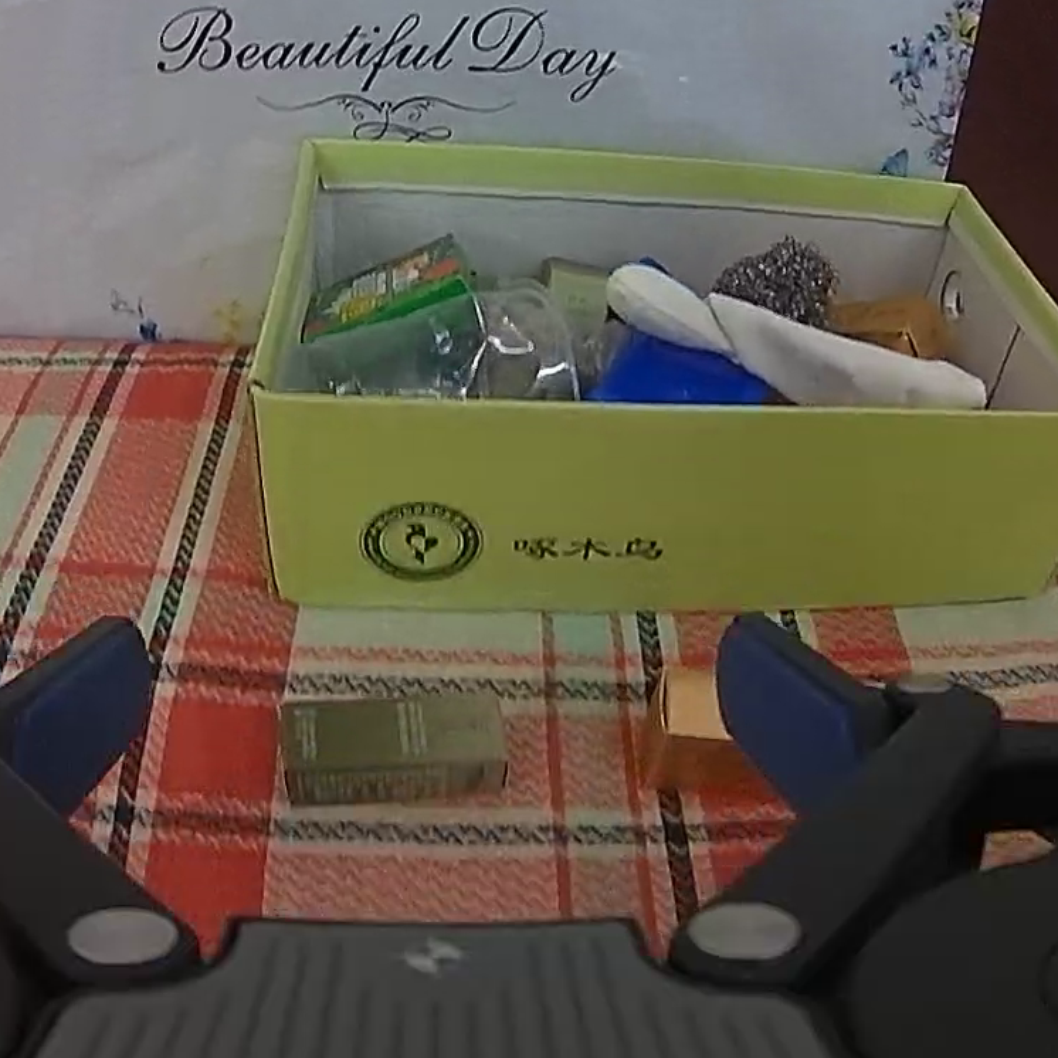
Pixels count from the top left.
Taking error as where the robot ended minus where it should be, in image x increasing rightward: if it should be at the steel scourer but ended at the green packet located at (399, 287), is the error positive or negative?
negative

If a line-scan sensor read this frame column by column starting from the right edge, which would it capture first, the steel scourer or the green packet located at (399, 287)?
the steel scourer

